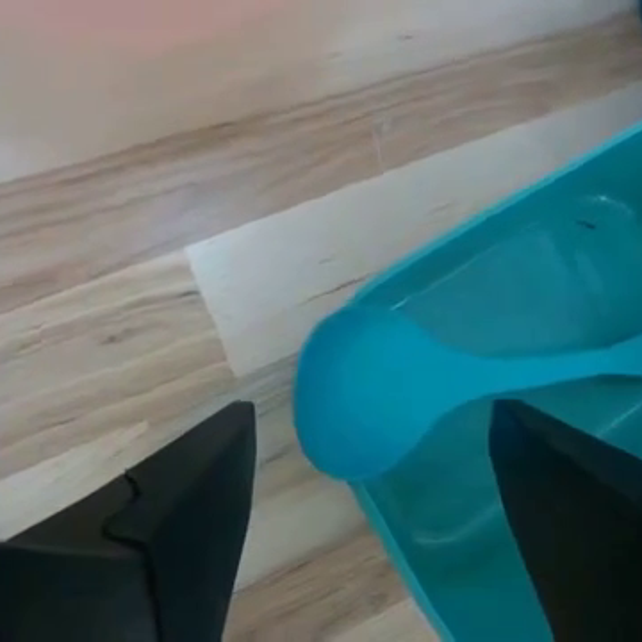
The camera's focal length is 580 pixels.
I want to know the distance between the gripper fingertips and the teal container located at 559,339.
118 mm
